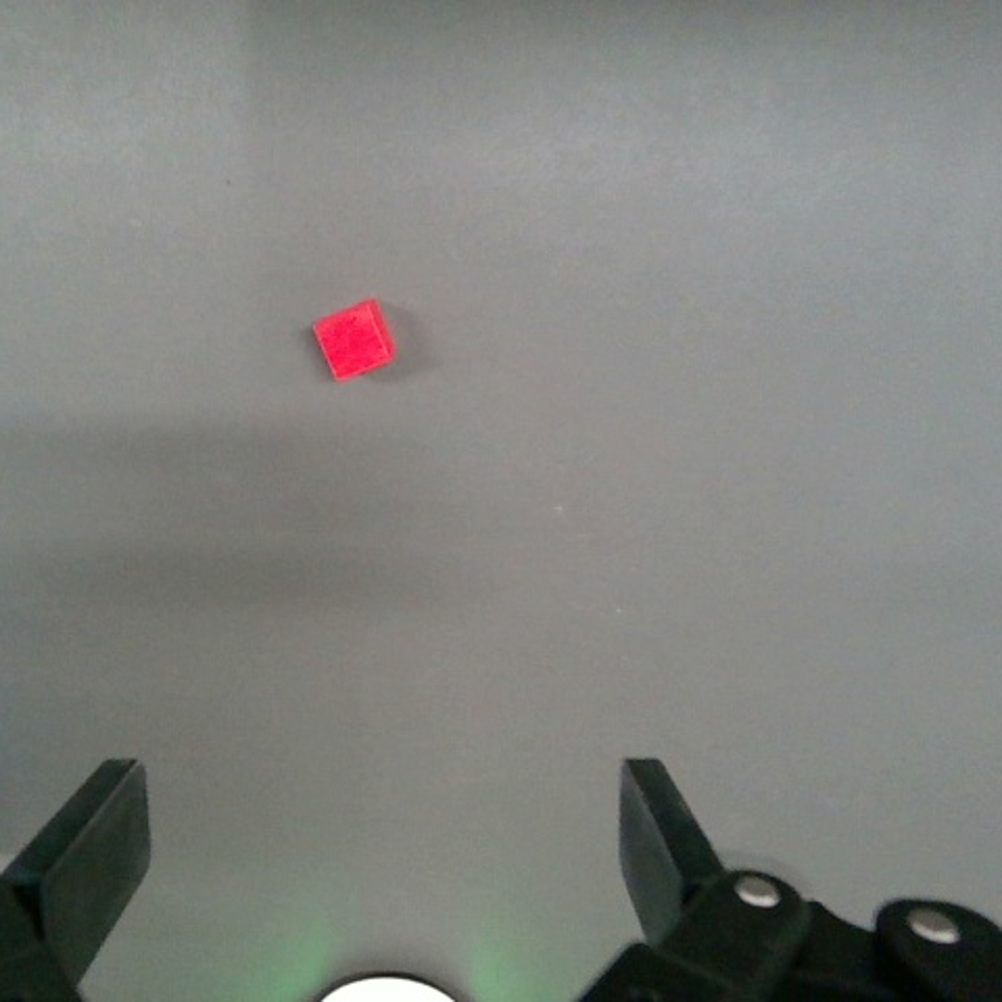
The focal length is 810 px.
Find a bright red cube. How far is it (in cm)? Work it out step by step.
Position in the image: (353, 335)
Edges: (342, 309), (368, 371)
Span in pixels = sqrt((368 - 342)**2 + (371 - 309)**2) = 67 px
Real span ~ 3.9 cm
Depth = focal length * real span / span in pixels = 810 * 3.9 / 67 = 47.1 cm
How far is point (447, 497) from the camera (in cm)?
53.6
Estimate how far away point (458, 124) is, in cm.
46.1
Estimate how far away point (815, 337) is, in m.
0.491
